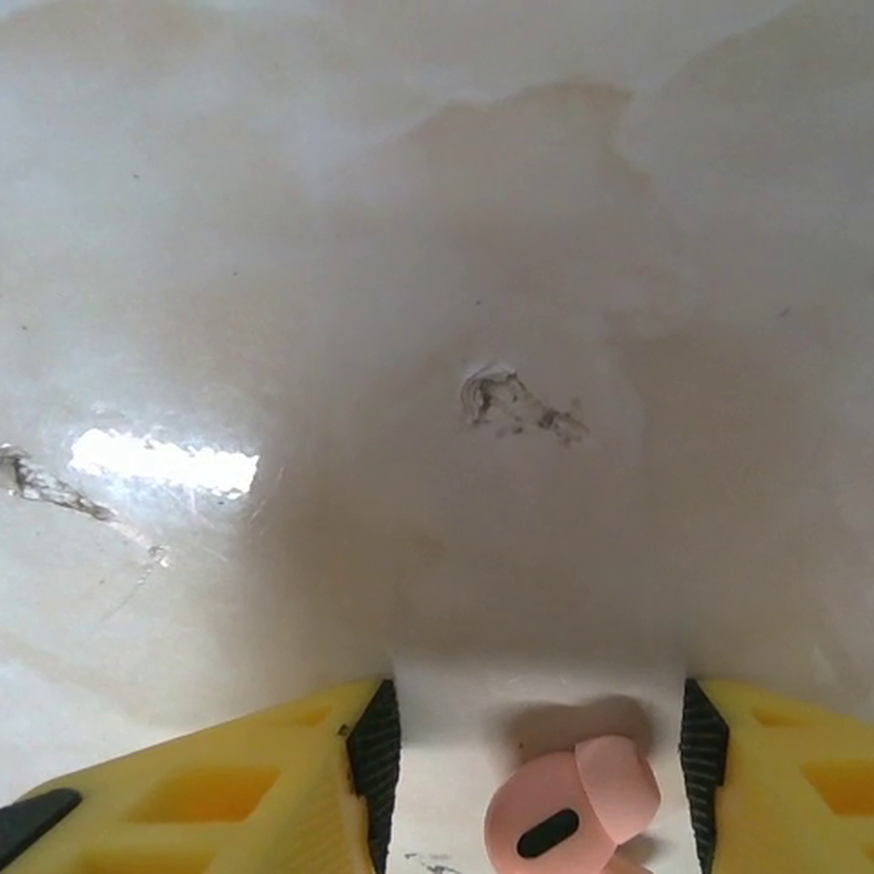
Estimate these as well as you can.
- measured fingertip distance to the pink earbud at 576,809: 12 mm.
